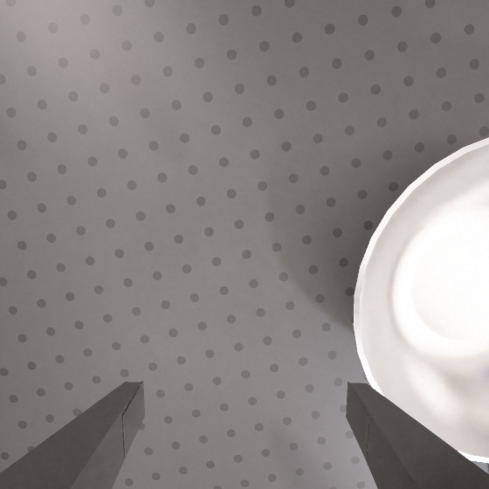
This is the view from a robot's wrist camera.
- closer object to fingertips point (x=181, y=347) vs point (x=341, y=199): point (x=181, y=347)
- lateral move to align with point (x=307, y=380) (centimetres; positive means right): 4.3
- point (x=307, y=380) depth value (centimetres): 21.5
